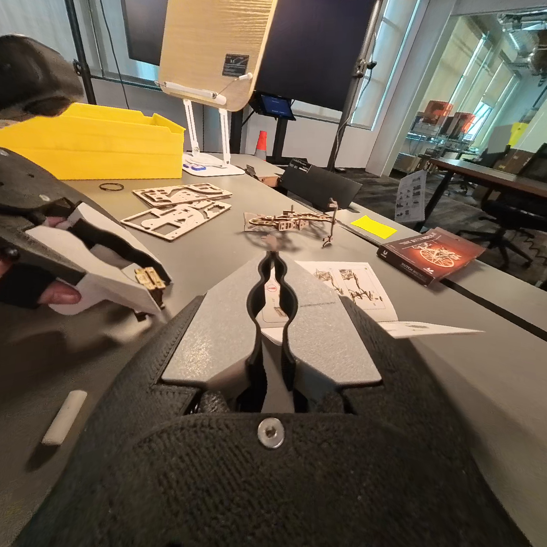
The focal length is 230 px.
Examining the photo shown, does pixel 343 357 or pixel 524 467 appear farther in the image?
pixel 524 467

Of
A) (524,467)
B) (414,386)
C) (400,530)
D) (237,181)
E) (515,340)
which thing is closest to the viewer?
(400,530)

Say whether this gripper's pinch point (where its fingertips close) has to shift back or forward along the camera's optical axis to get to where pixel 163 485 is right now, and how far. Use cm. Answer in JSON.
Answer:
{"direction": "back", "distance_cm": 11.0}

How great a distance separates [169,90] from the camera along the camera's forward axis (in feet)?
1.943

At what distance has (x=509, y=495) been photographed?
147 mm

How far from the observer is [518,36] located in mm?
4069

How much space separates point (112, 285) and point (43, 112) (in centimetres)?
11.4

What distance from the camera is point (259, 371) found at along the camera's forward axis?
0.185 metres

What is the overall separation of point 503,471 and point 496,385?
0.272 ft

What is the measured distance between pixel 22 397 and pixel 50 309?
80 mm

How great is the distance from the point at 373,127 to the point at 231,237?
544.3cm

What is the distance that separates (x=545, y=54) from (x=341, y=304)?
7.442 metres

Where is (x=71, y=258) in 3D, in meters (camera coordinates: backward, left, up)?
(-0.157, 0.138, 0.010)

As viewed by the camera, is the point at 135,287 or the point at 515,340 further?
the point at 515,340

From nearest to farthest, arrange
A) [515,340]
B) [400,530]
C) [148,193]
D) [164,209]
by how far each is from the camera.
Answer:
[400,530] → [515,340] → [164,209] → [148,193]

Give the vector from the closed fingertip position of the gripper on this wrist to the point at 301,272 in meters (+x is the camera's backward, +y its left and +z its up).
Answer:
(0.041, -0.014, -0.013)

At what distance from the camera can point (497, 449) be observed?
169 mm

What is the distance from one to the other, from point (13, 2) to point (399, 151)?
5501 millimetres

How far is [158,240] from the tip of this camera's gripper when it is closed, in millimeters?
225

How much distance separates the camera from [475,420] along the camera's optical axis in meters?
0.184

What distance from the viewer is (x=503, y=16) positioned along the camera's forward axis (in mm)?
3640

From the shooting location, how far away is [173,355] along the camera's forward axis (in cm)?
7.2

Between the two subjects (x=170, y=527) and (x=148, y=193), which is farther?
(x=148, y=193)

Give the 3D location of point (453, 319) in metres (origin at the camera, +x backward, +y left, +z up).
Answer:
(-0.284, -0.223, -0.057)

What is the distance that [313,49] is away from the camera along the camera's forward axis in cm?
152.1

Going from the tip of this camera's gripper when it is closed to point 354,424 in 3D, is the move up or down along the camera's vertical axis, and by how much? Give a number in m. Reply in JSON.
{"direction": "down", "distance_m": 0.047}

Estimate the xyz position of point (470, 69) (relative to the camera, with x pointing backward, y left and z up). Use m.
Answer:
(-4.504, -3.861, 3.995)
